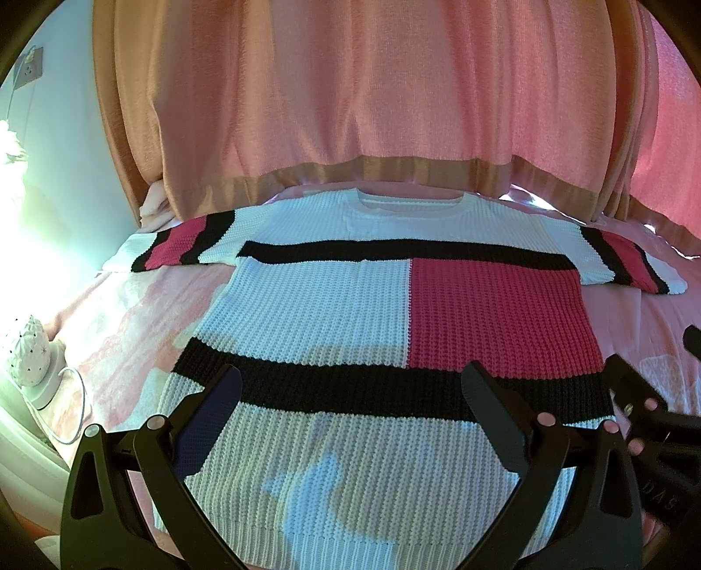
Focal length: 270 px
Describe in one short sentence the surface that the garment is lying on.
It is lying on a surface covered with pale pink patterned fabric.

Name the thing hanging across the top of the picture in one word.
Curtain

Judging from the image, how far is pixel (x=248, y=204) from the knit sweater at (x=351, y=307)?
About 12.7 inches

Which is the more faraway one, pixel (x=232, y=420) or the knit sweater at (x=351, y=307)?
The knit sweater at (x=351, y=307)

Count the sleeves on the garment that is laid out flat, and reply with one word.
Two

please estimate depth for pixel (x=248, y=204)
About 18.3 inches

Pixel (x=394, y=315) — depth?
About 10.3 inches

